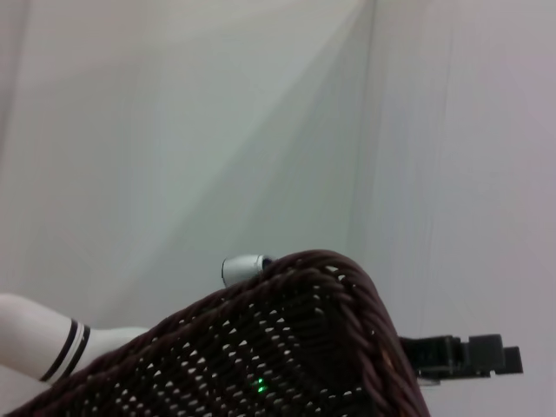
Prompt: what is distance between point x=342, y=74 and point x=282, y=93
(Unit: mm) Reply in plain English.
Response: Around 135 millimetres, point to point.

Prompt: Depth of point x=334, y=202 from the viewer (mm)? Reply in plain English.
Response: It's 1081 millimetres away.

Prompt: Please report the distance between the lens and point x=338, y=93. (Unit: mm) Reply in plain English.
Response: The camera is 1122 millimetres from point x=338, y=93.

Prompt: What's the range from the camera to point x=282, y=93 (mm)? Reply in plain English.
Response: Maybe 1115 millimetres.

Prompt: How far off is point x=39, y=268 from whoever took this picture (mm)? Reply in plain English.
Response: Close to 1093 millimetres.

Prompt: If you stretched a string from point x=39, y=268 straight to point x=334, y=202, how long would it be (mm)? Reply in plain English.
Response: Around 623 millimetres.

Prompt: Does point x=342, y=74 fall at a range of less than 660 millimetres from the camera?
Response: nope

